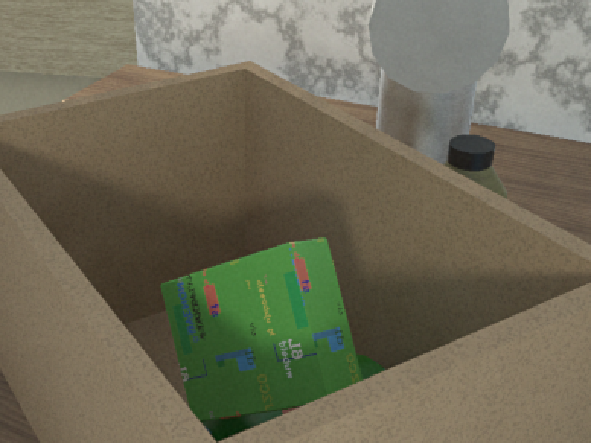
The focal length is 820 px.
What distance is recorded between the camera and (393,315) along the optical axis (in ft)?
1.531

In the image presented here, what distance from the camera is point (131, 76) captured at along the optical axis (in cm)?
99.9

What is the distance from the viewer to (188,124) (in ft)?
1.725

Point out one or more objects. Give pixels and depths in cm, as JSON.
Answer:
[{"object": "box", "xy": [262, 332], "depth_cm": 36.0}]

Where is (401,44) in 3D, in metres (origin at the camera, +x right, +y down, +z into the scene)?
(0.074, -0.125, 0.601)

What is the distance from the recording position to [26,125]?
1.517 ft

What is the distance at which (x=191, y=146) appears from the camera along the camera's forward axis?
0.535 m

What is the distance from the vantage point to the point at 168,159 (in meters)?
0.528

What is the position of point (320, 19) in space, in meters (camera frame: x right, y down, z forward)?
(0.027, -0.229, 0.952)

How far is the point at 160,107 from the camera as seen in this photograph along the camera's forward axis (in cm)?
50.9

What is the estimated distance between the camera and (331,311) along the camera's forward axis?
358mm
